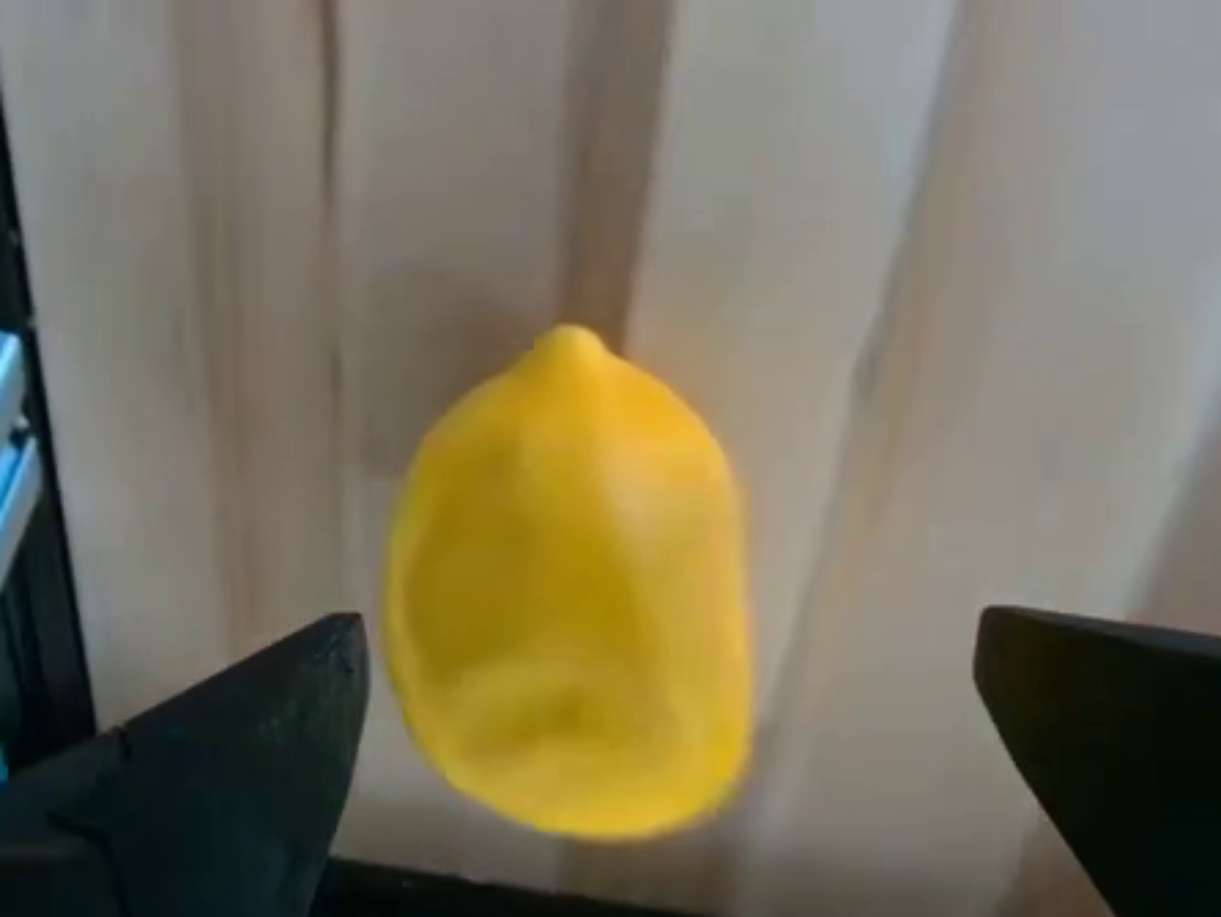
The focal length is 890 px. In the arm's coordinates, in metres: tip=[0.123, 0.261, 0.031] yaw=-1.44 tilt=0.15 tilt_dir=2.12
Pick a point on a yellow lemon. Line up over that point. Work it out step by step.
Yellow lemon: pixel (562, 584)
Spot straight below the gripper: (676, 632)
Offset right in the picture: about -0.014 m
Offset up in the picture: about 0.006 m
Picture right, in the arm's axes = (cos(yaw), sin(yaw)) = (cos(-1.44), sin(-1.44)) = (0.130, -0.991)
Picture up, in the arm's axes = (-sin(yaw), cos(yaw)) = (0.991, 0.130)
Move = offset right * picture right + offset up * picture up = -0.014 * (0.130, -0.991) + 0.006 * (0.991, 0.130) = (0.004, 0.015) m
New position = tip + move = (0.123, 0.261) + (0.004, 0.015) = (0.127, 0.276) m
Distance to move = sqrt(0.004^2 + 0.015^2) = 0.016 m
Lined up before moving (within 0.02 m)? 0.016 < 0.02, so yes
